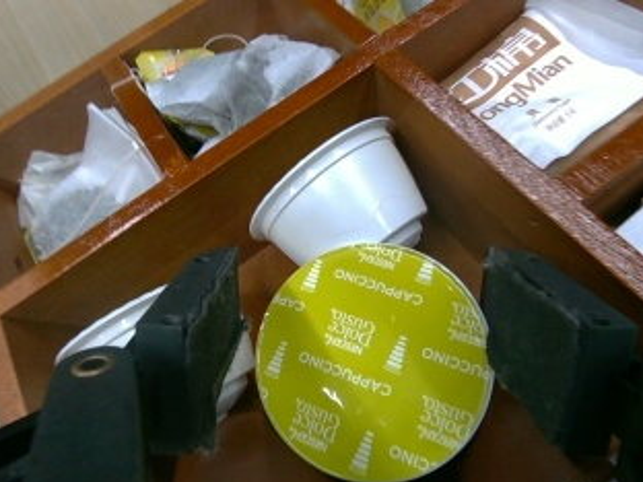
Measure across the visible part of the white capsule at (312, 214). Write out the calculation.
Real size ~ 4.6 cm
Opposite edges: (256, 238), (410, 173)
Apparent size = sqrt((410 - 256)**2 + (238 - 173)**2) = 167 px
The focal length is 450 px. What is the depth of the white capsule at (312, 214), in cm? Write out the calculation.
Distance from the camera = focal length * real size / apparent size = 450 * 4.6 / 167 = 12.4 cm
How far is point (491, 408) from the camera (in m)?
0.123
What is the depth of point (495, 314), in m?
0.088
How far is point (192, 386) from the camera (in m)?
0.070
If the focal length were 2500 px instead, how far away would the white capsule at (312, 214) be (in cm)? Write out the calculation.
Distance from the camera = focal length * real size / apparent size = 2500 * 4.6 / 167 = 68.9 cm
